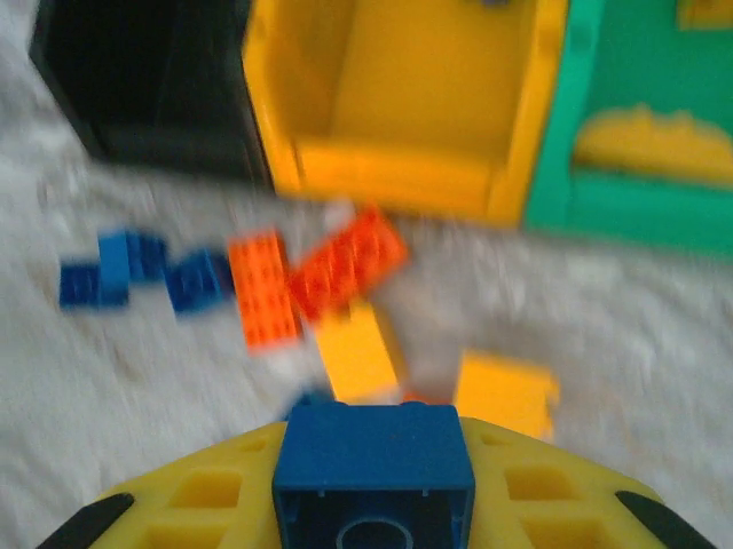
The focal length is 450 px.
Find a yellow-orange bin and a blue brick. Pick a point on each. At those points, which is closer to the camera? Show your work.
Yellow-orange bin: pixel (408, 105), depth ≈ 24.3 cm
Blue brick: pixel (370, 475), depth ≈ 6.5 cm
Compare the depths: 6.5 < 24.3
Closer to the camera: blue brick
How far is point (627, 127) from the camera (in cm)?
18.5
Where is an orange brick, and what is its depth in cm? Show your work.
Position in the image: (258, 260)
Edges: (253, 237), (275, 346)
Apparent span = √((275 − 253)² + (346 − 237)²) = 111 px
True span ≈ 6.2 cm
Distance = focal length × true span / apparent span = 450 × 6.2 / 111 = 25.1 cm
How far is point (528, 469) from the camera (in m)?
0.070
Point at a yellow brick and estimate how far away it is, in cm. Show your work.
Position in the image: (502, 391)
Edges: (458, 382), (551, 404)
Apparent span = √((551 − 458)² + (404 − 382)²) = 96 px
True span ≈ 4.0 cm
Distance = focal length × true span / apparent span = 450 × 4.0 / 96 = 18.8 cm
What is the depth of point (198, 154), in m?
0.233
